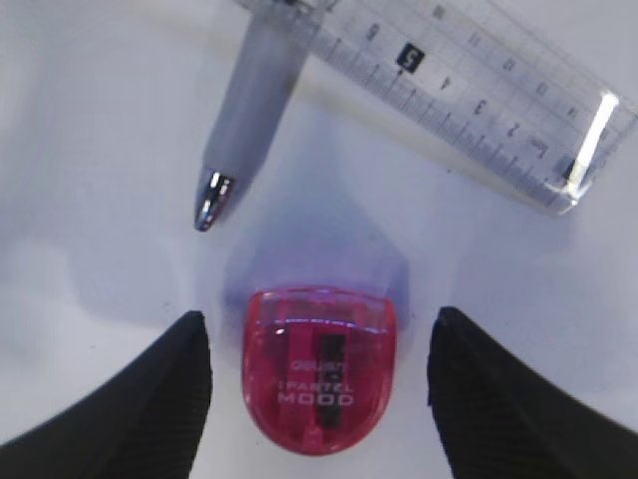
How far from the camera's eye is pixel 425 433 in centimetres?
14.2

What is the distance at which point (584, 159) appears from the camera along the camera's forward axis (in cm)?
11.7

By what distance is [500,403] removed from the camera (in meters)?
0.079

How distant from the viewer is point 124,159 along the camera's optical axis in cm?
12.0

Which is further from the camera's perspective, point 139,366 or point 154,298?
point 154,298

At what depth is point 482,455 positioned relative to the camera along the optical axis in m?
0.087

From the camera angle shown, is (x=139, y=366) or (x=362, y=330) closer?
(x=139, y=366)

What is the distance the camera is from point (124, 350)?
135 mm

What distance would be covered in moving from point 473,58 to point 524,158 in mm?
27

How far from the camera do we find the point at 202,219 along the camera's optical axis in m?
0.117

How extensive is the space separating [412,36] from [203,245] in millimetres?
71

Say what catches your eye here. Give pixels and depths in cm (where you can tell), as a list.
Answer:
- grey pen [250, 110]: 10.9 cm
- red pencil sharpener [319, 366]: 11.5 cm
- clear ruler [449, 91]

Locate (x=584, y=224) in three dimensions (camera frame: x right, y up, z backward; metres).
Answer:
(0.066, -0.001, -0.123)

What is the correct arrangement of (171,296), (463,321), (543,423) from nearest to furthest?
(543,423) < (463,321) < (171,296)

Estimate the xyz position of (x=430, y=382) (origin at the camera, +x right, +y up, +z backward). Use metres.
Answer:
(0.026, -0.039, -0.117)

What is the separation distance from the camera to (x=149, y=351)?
0.095 metres

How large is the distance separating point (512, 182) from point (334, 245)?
0.046 meters

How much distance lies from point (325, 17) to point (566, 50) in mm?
55
